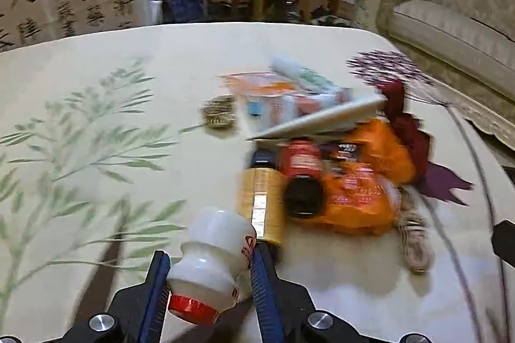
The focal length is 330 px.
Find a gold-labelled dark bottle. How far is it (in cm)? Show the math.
Position in the image: (263, 183)
Edges: (237, 205), (283, 205)
Span in the image = 283 - 237 = 46 px
Physical span ≈ 2.3 cm
Distance from the camera = focal length × physical span / span in the image = 330 × 2.3 / 46 = 16.5 cm
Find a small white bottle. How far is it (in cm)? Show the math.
Position in the image: (219, 245)
Edges: (192, 323), (226, 211)
Span in the image = √((226 - 192)² + (323 - 211)²) = 117 px
Physical span ≈ 4.1 cm
Distance from the camera = focal length × physical span / span in the image = 330 × 4.1 / 117 = 11.6 cm
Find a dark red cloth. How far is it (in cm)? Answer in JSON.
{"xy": [405, 125], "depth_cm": 18.1}
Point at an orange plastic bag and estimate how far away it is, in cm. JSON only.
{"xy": [381, 149], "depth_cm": 14.5}
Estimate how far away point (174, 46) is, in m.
0.357
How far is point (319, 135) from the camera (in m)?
0.201
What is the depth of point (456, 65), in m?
1.093
